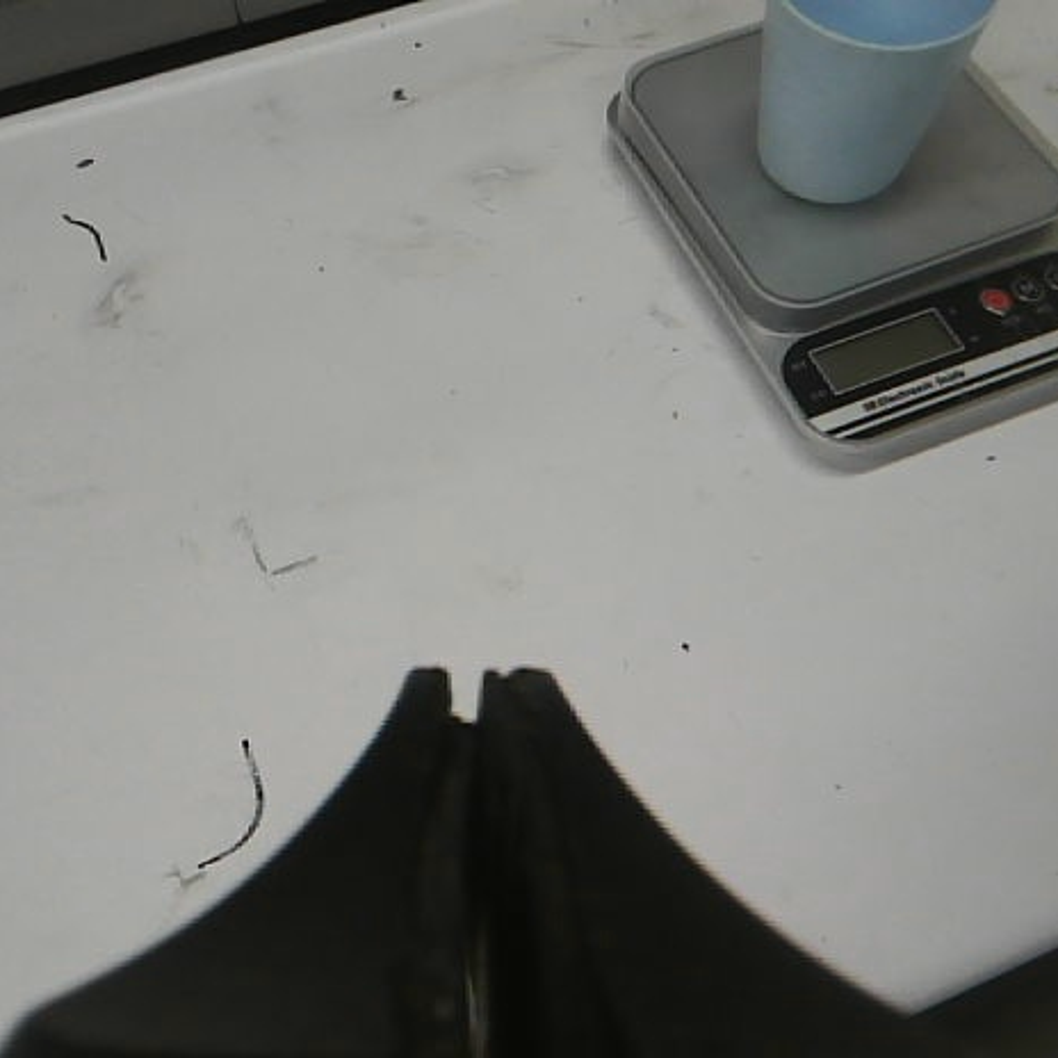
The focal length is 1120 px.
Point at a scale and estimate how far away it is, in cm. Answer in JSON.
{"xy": [908, 318], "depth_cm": 42.5}
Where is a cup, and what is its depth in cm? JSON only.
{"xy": [858, 78], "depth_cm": 37.2}
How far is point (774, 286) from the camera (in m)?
0.417
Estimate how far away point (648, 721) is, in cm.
37.2
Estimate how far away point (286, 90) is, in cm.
53.3
